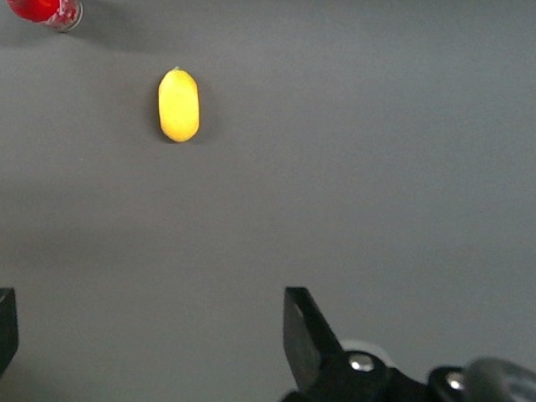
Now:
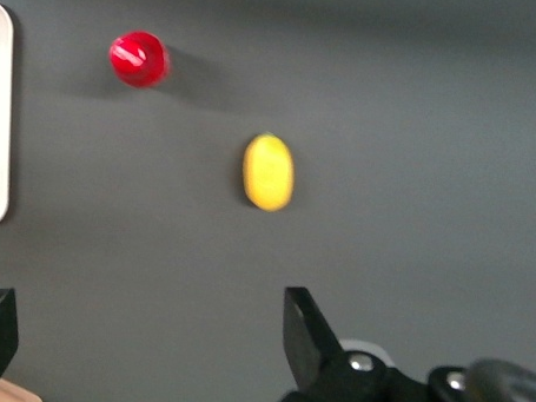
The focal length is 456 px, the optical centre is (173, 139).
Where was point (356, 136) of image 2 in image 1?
[261, 67]
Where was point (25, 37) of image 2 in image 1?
out of view
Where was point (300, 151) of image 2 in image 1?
[211, 85]
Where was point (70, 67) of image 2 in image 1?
out of view
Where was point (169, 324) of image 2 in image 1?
[99, 262]
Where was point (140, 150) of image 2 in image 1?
[57, 94]
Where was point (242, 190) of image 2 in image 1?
[156, 125]
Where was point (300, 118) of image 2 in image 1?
[208, 54]
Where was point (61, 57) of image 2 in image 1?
out of view
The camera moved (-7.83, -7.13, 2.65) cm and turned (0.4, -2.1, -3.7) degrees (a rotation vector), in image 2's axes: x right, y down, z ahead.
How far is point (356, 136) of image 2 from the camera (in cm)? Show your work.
In image 1: (261, 67)
Lens distortion: small
Without the rotation = (261, 67) rotated by (-0.4, 2.1, 3.7) degrees = (283, 76)
Parallax in x = 283 − 356 = -73 px
Pixels from centre = 283 − 173 = 110 px
Depth = (focal length × move right − pixels from centre × move ahead) ÷ parallax = (456 × (-7.83) − 110 × 2.65) ÷ (-73) = (-3570.48 − 291.5) ÷ (-73) = -3861.98 ÷ (-73) = 52.9 cm
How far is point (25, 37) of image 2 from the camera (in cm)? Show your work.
In image 1: out of view, so can't triangulate
Depth by eye ≈ 51.3 cm
